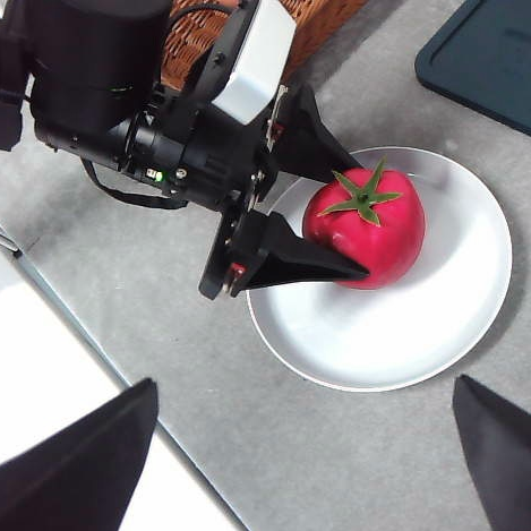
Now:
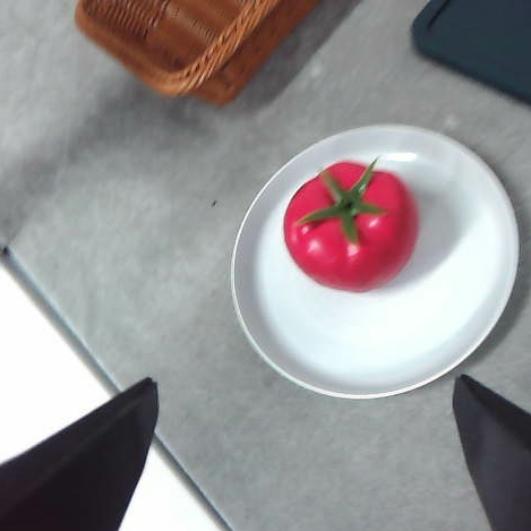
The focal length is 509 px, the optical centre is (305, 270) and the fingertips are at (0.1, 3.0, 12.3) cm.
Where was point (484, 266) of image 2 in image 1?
[481, 272]
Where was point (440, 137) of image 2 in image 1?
[441, 158]
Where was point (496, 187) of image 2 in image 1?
[492, 201]
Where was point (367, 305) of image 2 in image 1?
[374, 305]
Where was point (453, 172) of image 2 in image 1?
[453, 188]
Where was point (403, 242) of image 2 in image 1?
[411, 242]
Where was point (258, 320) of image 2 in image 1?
[270, 321]
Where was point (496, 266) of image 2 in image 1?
[493, 271]
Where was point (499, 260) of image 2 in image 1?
[496, 266]
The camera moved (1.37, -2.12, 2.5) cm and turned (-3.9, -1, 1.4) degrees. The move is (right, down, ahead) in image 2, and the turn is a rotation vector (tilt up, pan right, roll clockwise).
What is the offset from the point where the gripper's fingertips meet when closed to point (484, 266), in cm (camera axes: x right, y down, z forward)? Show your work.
Same point in image 1: (481, 272)
Lens distortion: small
Without the rotation = (481, 272) rotated by (3.9, 1, -1.4) degrees = (491, 233)
Shift in y = 233 − 266 = -33 px
Pixels from centre = 233 − 270 = -37 px
Depth = (focal length × move down − pixels from centre × move ahead) / shift = (509 × (-2.12) − (-37) × 2.5) / (-33) = (-1079.08 − (-92.5)) / (-33) = -986.58 / (-33) = 29.9 cm
Right of the camera = (x − centre x) × depth / focal length = (484 − 305) × 29.9 / 509 = 10.5 cm
Down from the camera = (y − centre y) × depth / focal length = (266 − 270) × 29.9 / 509 = -0.2 cm
Offset = (right, down, depth) − fingertips = (10.5, -0.2, 29.9) − (0.1, 3.0, 12.3) = (10.4, -3.2, 17.6) cm
Is that point where the fingertips would close? no
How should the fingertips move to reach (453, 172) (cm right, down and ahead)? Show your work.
Same point in image 1: (453, 188)
Lens distortion: small
Without the rotation = (453, 188) rotated by (3.9, 1, -1.4) degrees = (462, 148)
Shift in y = 148 − 172 = -24 px
Pixels from centre = 148 − 270 = -122 px
Depth = (focal length × move down − pixels from centre × move ahead) / shift = (509 × (-2.12) − (-122) × 2.5) / (-24) = (-1079.08 − (-305)) / (-24) = -774.08 / (-24) = 32.3 cm
Right of the camera = (x − centre x) × depth / focal length = (453 − 305) × 32.3 / 509 = 9.4 cm
Down from the camera = (y − centre y) × depth / focal length = (172 − 270) × 32.3 / 509 = -6.2 cm
Offset = (right, down, depth) − fingertips = (9.4, -6.2, 32.3) − (0.1, 3.0, 12.3) = (9.3, -9.2, 20.0) cm
Is that point where the fingertips would close? no
